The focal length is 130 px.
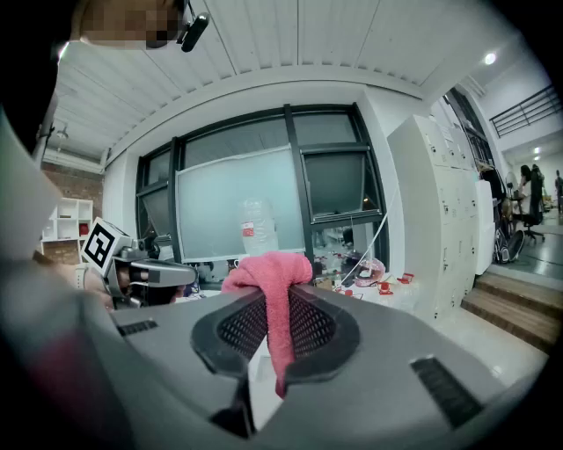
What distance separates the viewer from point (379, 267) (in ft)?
3.672

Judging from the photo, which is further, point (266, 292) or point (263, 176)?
point (263, 176)

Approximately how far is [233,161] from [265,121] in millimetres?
691

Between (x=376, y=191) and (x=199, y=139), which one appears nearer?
(x=376, y=191)

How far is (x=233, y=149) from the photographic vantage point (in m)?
1.551

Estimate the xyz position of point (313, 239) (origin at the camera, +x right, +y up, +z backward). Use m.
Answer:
(0.390, -0.239, -1.578)

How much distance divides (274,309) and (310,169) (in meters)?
1.558

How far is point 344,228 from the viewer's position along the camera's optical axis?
63.22 inches

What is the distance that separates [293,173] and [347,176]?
66.6 cm

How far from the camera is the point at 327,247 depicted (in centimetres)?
163.2

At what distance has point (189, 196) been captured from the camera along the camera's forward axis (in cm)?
154.1

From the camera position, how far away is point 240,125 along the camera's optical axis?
154.0 cm

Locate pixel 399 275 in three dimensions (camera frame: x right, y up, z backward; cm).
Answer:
(126.4, -59.7, -108.0)

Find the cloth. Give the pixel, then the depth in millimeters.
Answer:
[272, 285], 90 millimeters

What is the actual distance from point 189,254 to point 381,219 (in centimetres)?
244.2

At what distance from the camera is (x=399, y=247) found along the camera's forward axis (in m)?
1.098

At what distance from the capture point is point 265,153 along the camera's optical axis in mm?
1477

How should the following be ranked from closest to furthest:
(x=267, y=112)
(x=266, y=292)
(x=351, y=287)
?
1. (x=266, y=292)
2. (x=351, y=287)
3. (x=267, y=112)
